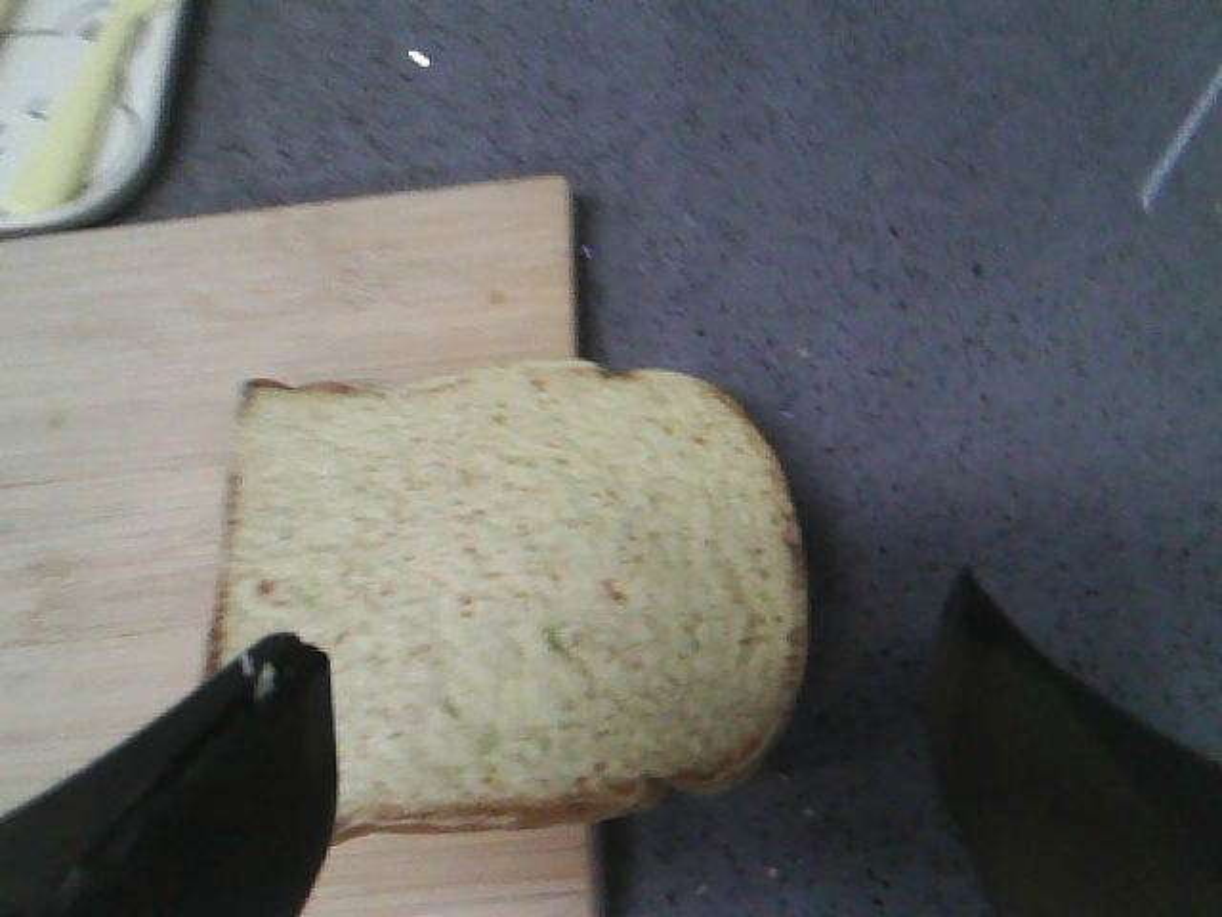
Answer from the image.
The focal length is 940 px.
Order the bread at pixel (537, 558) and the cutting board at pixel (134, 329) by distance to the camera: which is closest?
The bread.
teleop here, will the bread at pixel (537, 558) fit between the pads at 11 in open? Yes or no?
Yes.
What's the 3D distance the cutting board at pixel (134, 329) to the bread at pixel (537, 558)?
Around 14.9 cm.
